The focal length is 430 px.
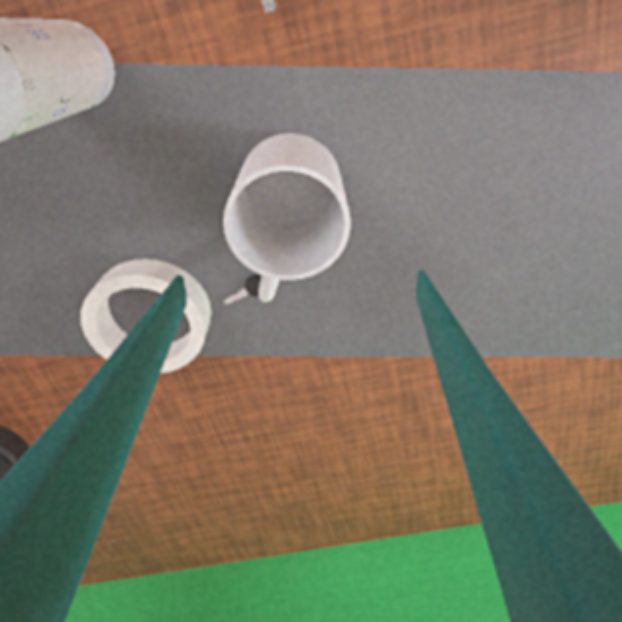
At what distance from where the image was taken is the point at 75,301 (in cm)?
36.8

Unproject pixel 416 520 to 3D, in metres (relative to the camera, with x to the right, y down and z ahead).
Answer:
(0.123, 0.228, 0.561)

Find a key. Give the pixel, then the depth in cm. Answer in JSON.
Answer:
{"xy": [248, 289], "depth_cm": 35.9}

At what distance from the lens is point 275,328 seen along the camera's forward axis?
0.39 meters

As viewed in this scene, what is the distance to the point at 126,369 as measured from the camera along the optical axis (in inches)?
4.78

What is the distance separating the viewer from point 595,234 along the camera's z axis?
1.104 ft

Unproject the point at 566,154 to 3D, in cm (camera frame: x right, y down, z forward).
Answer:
(18.9, -11.8, 29.6)

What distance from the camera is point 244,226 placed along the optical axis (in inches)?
11.03

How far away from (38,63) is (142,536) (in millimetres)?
539

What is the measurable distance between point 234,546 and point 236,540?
0.47 inches

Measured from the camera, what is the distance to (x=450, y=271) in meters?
0.36

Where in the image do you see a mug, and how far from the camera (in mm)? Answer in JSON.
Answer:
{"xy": [287, 210], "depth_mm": 316}

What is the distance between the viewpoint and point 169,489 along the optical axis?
52.0 cm

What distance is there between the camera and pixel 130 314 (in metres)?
0.38
